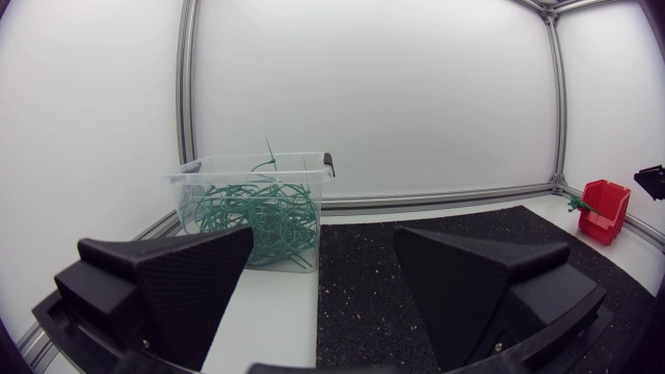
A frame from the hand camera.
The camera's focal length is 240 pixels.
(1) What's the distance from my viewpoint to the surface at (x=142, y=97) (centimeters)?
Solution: 39.8 centimeters
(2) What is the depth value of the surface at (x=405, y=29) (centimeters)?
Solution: 54.0 centimeters
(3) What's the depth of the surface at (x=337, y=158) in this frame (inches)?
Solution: 24.5 inches
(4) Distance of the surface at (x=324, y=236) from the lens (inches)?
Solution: 18.3 inches
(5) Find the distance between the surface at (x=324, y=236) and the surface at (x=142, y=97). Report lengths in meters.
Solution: 0.509 meters
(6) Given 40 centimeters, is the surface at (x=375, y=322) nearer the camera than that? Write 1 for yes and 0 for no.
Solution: 1
